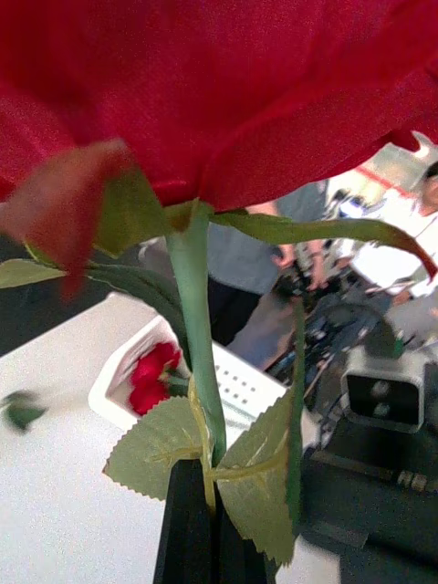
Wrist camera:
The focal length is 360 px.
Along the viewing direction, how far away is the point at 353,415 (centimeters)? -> The point at 353,415 sits about 22.8 centimeters away.
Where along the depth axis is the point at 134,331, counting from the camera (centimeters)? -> Close to 94.9 centimeters.
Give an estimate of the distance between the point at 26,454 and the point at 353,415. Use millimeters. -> About 517 millimeters, straight-line.
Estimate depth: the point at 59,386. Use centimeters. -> I'd say 67.8 centimeters.
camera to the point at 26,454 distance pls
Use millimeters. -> The depth is 539 millimeters.
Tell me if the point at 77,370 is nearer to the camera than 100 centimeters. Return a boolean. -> True
